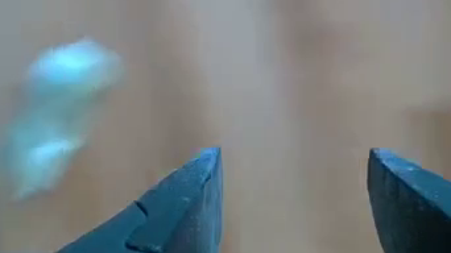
- Check whether the width of the loose sachet at (53, 110) is under 58 millimetres. (Y/N)
- Y.
- Estimate the camera's range to the loose sachet at (53, 110). In millimeters, please.
- 176 millimetres.
